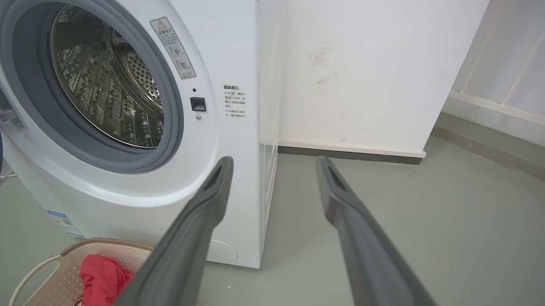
### What's the camera's distance to the point at (190, 241), in cm?
6.7

### Distance from camera: which is greater, the point at (485, 173) or the point at (336, 210)?
point at (485, 173)

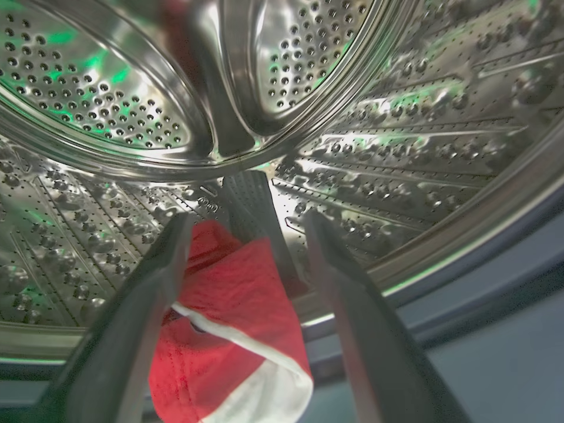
### What's the camera's distance to the point at (521, 219), in cm?
13.2

### Distance from camera: which is greater, the point at (548, 259) or the point at (449, 337)?
point at (449, 337)

